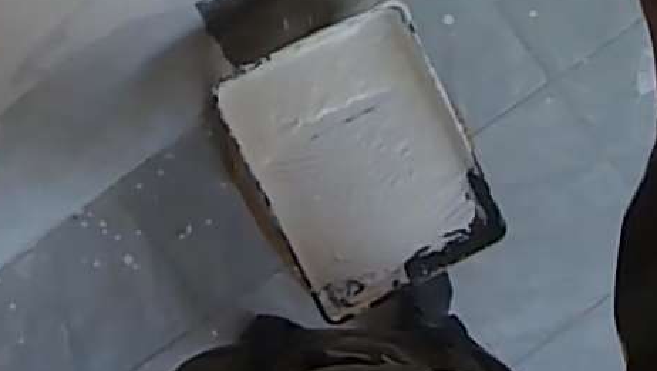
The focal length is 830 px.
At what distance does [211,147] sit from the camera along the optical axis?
5.079 ft

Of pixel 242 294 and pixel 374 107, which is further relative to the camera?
pixel 242 294

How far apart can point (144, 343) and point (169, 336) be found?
4.6 centimetres

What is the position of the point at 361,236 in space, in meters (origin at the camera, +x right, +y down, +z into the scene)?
(0.044, 0.068, 1.102)

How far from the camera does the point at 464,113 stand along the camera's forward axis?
160.1 cm

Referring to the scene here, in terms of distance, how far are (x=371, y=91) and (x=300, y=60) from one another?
4.10 inches

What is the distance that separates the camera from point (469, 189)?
3.639ft

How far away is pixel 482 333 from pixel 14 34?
1.08 metres

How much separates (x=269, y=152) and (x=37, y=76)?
11.69 inches

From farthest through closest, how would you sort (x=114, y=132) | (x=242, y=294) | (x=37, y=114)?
(x=242, y=294) → (x=114, y=132) → (x=37, y=114)

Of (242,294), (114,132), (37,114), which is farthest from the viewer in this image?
(242,294)

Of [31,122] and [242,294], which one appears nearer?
[31,122]

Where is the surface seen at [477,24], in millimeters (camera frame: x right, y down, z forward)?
(284, -307, 1581)

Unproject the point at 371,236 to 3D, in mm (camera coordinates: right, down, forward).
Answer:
(58, 68, 1105)

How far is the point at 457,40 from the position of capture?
1585 mm

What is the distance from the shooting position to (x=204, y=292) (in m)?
1.53

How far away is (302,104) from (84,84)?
0.900 feet

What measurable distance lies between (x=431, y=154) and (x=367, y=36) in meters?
0.18

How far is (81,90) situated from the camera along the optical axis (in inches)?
41.38

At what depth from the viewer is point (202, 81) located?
1.29m

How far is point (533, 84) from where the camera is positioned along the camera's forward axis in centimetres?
157.7

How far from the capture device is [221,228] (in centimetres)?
153.9

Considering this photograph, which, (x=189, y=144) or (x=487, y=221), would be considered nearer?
(x=487, y=221)
